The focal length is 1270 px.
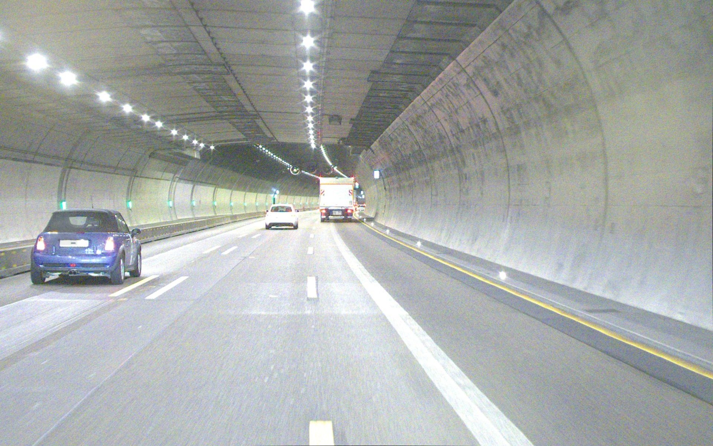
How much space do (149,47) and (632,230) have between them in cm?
1584

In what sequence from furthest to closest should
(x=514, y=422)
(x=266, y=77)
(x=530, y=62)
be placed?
(x=266, y=77)
(x=530, y=62)
(x=514, y=422)

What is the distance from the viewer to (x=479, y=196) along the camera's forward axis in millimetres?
38039

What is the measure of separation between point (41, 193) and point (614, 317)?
37.5 m

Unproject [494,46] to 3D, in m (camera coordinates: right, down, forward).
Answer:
(2.91, -3.53, 26.29)

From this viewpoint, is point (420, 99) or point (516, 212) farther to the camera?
point (420, 99)

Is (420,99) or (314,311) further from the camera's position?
(420,99)

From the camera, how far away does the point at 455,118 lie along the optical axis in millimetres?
39042

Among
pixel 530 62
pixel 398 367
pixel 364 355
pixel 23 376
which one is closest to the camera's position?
pixel 23 376

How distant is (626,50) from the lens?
59.2ft

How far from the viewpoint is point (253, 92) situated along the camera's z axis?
147 ft

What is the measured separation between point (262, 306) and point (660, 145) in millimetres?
6055

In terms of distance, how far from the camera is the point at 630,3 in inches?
659

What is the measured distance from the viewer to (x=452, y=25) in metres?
25.3

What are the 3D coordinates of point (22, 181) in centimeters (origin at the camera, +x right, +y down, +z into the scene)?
(-1225, -136, 4707)

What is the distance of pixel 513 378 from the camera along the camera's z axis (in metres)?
11.1

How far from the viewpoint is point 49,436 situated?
26.9ft

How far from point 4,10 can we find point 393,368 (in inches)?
591

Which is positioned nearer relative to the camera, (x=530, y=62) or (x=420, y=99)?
(x=530, y=62)

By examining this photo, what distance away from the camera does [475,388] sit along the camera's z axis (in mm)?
10509

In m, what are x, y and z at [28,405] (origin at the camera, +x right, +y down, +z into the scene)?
(-2.43, 1.39, 9.51)

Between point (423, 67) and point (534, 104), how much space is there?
25.4ft

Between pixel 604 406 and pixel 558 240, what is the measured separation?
15.4m
